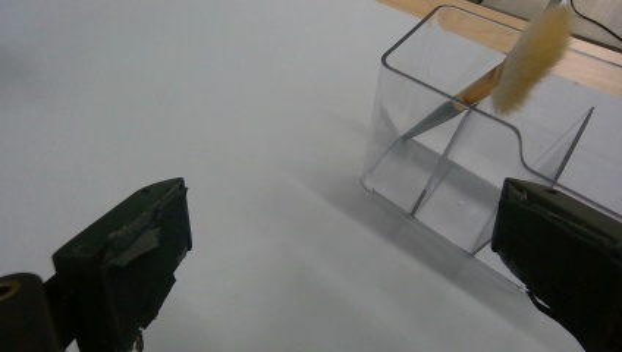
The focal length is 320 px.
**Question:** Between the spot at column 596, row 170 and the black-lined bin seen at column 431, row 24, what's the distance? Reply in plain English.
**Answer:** I can't answer that: there isn't a black-lined bin in the photo.

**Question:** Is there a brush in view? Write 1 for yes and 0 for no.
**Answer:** 1

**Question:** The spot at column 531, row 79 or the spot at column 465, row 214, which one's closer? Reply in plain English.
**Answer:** Should be the spot at column 531, row 79.

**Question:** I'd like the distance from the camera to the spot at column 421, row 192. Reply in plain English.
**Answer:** Approximately 185 mm.

